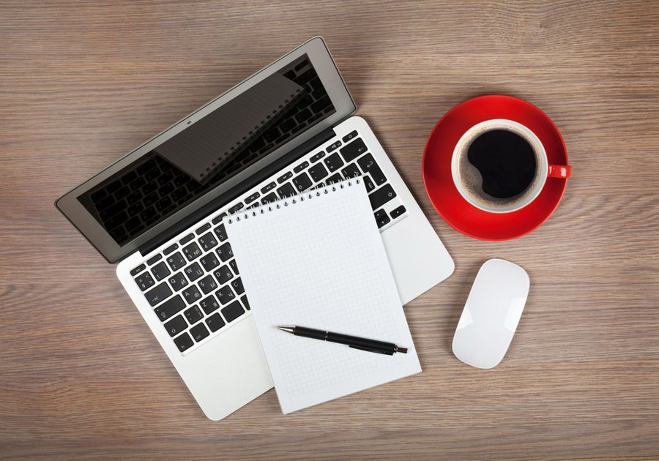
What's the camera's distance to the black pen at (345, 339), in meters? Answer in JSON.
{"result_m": 0.706}

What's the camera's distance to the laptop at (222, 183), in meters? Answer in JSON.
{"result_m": 0.718}

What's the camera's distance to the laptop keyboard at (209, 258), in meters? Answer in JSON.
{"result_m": 0.721}

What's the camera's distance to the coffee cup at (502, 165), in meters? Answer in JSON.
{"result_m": 0.687}

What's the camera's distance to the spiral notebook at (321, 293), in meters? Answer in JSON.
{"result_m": 0.713}

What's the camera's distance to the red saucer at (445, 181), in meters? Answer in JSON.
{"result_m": 0.713}

